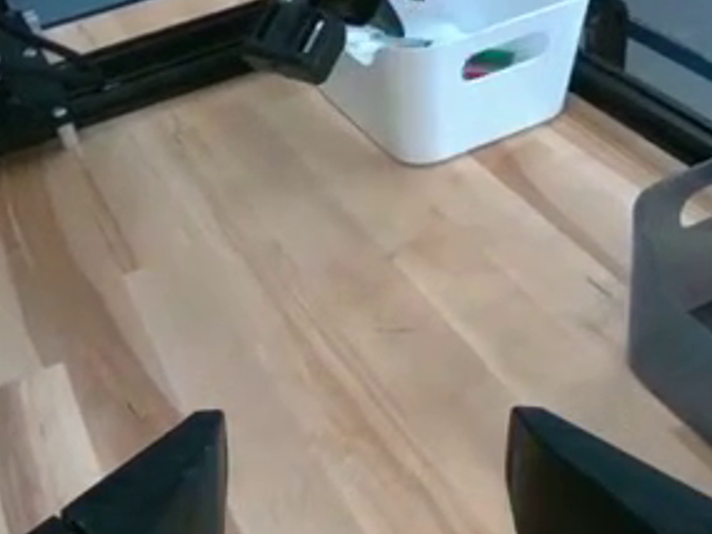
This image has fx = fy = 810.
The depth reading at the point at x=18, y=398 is 38 cm.
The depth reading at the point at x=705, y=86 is 214 cm.
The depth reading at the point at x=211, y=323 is 41 cm.
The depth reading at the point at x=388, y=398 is 37 cm.
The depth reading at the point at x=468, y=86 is 47 cm.
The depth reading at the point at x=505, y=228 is 45 cm.
